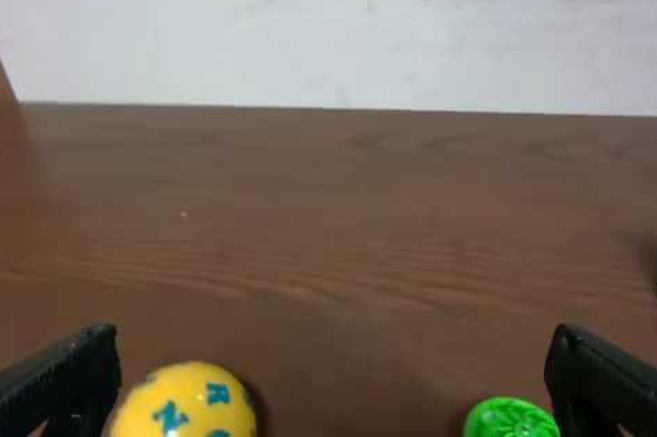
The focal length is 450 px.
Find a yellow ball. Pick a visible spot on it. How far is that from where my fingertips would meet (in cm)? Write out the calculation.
Where the fingertips would meet: pixel (321, 348), depth ≈ 9.5 cm
Yellow ball: pixel (189, 403), depth ≈ 19.4 cm
Ahead = object depth − fingertip depth = 19.4 − 9.5 = 9.9 cm
Right of the fingertips ≈ -5.8 cm
Down from the fingertips ≈ 5.9 cm
Straight-line distance = √(ahead² + right² + down²) = √(9.9² + (-5.8)² + 5.9²) = 12.9 cm
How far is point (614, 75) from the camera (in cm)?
53.7
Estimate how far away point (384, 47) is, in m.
0.549
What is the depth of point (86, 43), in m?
0.594
